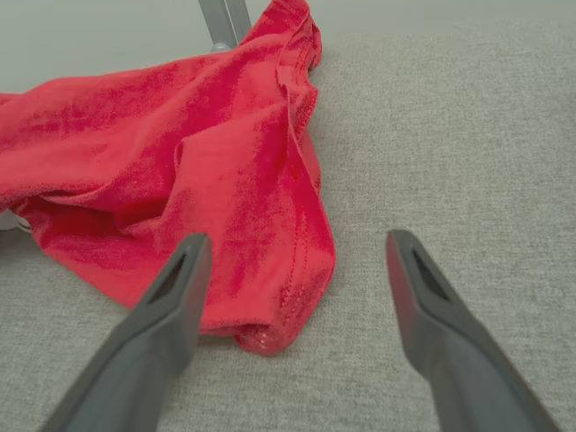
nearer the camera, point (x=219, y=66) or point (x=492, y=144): point (x=492, y=144)
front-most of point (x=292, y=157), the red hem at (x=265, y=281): the red hem at (x=265, y=281)
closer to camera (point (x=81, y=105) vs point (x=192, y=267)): point (x=192, y=267)
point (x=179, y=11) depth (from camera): 0.713 m
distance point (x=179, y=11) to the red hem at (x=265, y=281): 0.672 m
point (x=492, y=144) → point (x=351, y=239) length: 0.095 m
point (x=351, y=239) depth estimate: 0.204 m
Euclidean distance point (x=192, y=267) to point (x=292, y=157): 0.120 m
